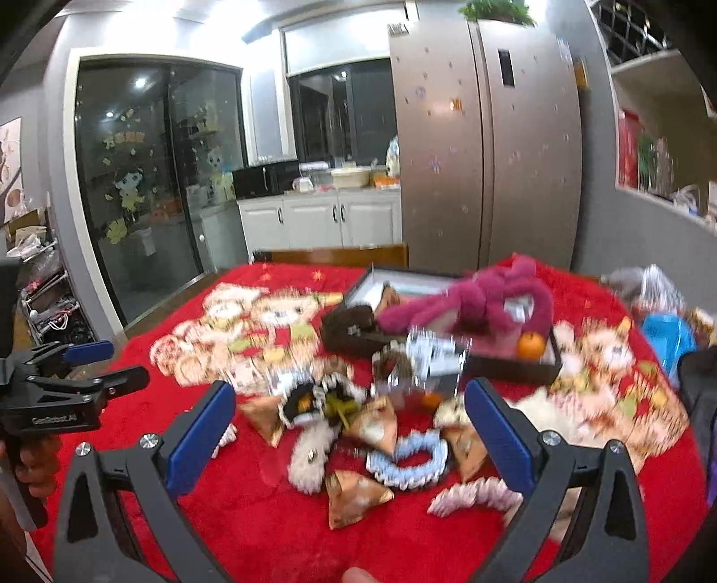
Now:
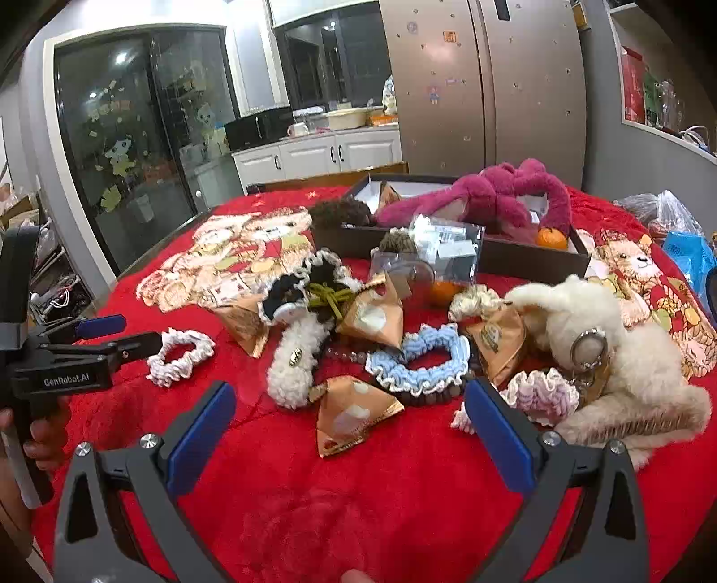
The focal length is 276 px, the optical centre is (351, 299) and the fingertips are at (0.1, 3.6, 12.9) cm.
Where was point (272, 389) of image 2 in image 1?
[293, 478]
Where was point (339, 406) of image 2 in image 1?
[348, 498]
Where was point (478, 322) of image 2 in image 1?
[456, 431]
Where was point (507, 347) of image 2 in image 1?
[475, 454]
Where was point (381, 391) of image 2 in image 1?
[377, 484]
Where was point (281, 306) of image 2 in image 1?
[300, 414]
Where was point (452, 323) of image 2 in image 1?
[435, 429]
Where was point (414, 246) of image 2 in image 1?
[410, 365]
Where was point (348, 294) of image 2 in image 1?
[354, 406]
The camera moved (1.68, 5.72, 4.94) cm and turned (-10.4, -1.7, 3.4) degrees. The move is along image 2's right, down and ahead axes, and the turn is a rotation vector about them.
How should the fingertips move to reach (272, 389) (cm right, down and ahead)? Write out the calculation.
Match in image 1: (293, 478)
Lens distortion: too large to triangulate
Depth: about 16.5 cm
Right of the camera: about -5.1 cm
Down from the camera: about 5.7 cm
Offset = (right, down, depth) - fingertips = (-5.1, 5.7, 16.5) - (0.1, 3.6, 12.9) = (-5.2, 2.1, 3.6) cm
Would closing now pinch that exact spot? no
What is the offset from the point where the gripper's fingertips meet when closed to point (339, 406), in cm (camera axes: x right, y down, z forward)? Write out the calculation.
Match in image 1: (348, 498)
Lens distortion: too large to triangulate
Depth: about 13.6 cm
Right of the camera: about -0.6 cm
Down from the camera: about 5.5 cm
Offset = (right, down, depth) - fingertips = (-0.6, 5.5, 13.6) - (0.1, 3.6, 12.9) = (-0.7, 1.9, 0.7) cm
Would closing now pinch that exact spot? no
